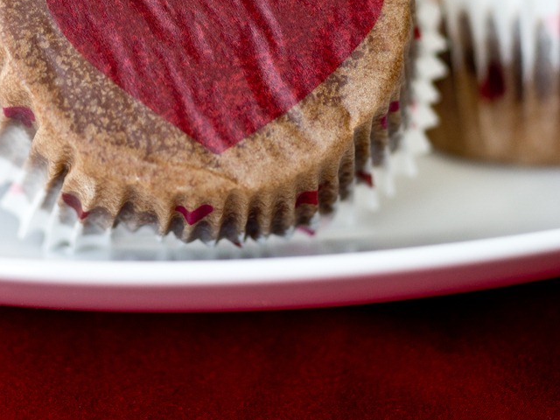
Looking through the camera, the fluted cupcake wrapper at (99, 230) is about 4.3 inches away.
Looking through the camera, the pleated paper liner at (181, 129) is about 4.0 inches away.
Looking through the camera, the white paper liner at (123, 239) is about 4.4 inches away.
Looking through the camera, the red heart decoration at (215, 3) is about 4.2 inches away.
